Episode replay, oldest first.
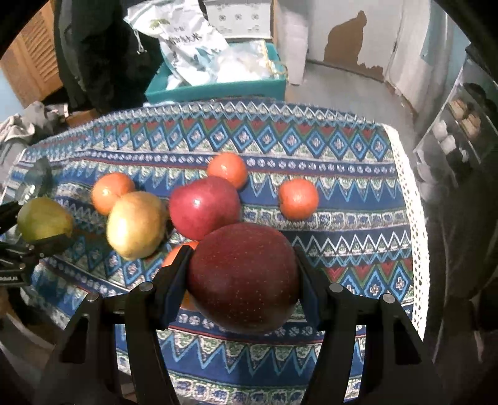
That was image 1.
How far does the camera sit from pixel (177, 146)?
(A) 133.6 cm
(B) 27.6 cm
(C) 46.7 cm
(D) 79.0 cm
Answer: B
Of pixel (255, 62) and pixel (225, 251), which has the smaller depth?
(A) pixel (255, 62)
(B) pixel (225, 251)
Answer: B
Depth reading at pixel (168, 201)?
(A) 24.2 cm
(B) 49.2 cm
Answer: A
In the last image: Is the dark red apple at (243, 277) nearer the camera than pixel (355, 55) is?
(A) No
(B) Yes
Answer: B
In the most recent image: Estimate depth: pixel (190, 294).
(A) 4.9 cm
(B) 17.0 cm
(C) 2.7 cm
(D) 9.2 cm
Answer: D
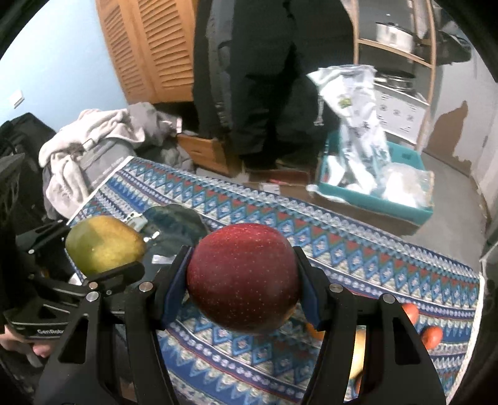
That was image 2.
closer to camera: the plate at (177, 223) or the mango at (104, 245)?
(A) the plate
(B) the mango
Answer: B
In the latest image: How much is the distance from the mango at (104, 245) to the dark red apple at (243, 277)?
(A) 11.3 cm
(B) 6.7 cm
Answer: A
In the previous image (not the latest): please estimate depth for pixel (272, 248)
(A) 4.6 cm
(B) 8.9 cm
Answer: B
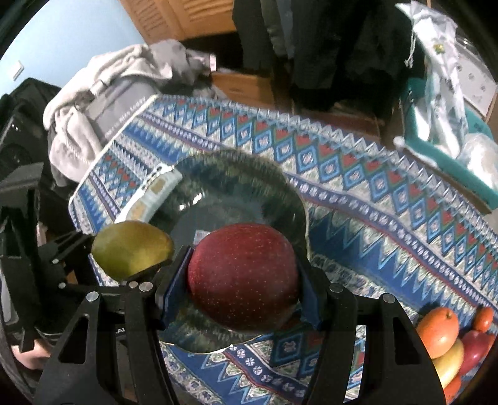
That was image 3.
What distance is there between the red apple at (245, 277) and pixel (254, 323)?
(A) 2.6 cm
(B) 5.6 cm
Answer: A
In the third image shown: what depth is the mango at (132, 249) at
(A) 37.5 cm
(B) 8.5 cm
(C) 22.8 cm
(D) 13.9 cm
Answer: D
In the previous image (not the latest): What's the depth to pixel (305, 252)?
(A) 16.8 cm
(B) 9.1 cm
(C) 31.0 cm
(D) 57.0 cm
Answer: C
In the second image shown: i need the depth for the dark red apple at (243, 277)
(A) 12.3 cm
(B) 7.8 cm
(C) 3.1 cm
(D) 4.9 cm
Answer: B
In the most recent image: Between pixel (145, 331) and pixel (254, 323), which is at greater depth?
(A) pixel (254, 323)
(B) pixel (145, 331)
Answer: A
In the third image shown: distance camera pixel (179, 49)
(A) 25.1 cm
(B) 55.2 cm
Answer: B
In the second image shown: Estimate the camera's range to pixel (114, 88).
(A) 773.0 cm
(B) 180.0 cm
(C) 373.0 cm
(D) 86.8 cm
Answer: D
